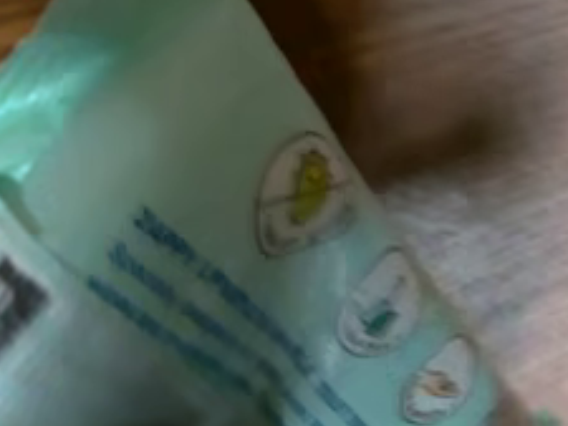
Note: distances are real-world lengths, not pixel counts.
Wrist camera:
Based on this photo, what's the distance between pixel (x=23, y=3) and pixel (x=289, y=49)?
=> Around 35 millimetres.
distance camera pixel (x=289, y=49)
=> Around 106 millimetres.
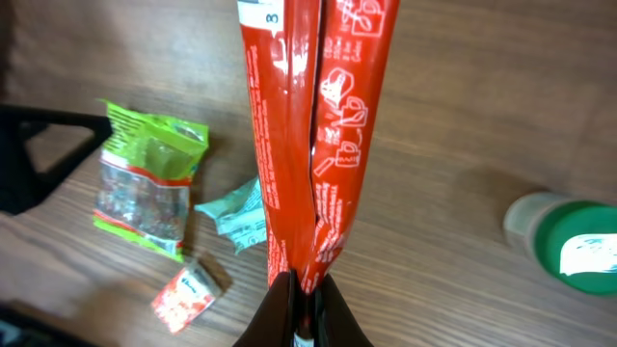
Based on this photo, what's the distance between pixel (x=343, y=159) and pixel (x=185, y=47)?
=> Around 363 millimetres.
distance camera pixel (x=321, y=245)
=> Around 82 millimetres.
